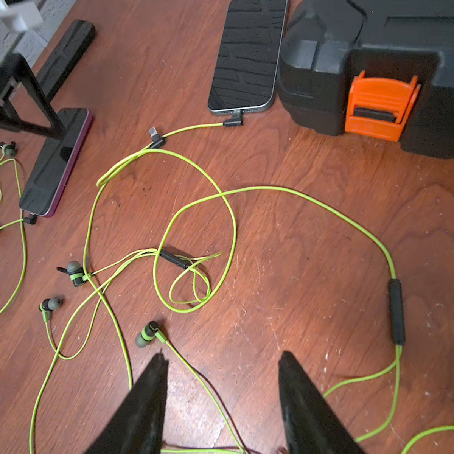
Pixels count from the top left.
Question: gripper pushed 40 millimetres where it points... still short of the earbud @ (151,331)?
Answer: Yep.

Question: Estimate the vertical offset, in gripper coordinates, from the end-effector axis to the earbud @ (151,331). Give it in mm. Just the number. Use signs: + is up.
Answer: -78

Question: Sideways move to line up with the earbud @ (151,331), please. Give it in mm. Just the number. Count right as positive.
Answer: -60

